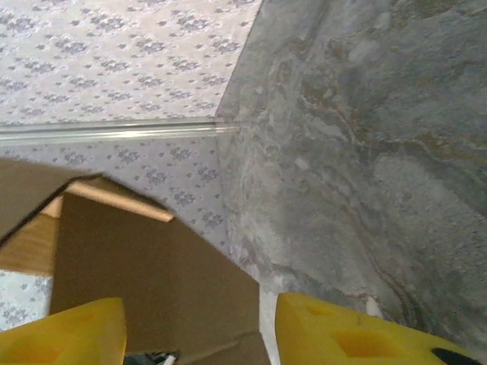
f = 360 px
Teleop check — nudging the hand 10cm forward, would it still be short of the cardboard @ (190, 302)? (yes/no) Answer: no
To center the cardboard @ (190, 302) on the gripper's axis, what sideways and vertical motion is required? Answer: left by 0.4cm, down by 5.1cm
